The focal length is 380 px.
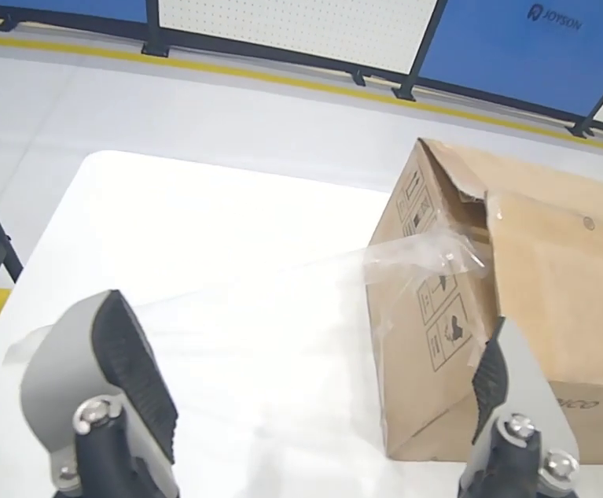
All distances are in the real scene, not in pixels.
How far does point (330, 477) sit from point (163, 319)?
0.676 ft

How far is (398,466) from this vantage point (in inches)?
11.48

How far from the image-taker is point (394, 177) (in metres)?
1.82

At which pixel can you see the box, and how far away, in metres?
(585, 310), 0.222 metres

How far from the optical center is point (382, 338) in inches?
13.69

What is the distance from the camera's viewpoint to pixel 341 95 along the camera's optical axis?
2.32m

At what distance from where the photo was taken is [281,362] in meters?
0.34

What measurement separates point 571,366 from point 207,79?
7.247ft

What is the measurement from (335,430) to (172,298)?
20.0 centimetres

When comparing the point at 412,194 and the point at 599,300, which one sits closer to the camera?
the point at 599,300

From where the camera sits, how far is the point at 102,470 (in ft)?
0.21

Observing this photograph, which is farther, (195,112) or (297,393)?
(195,112)

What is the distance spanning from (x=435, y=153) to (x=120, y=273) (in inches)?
12.37

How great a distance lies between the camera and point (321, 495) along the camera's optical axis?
0.873ft

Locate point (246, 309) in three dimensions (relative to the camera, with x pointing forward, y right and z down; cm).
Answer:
(37.7, -5.5, 6.1)

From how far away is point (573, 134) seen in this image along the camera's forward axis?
2.81 m

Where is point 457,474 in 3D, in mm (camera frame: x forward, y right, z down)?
(295, 135, 194)
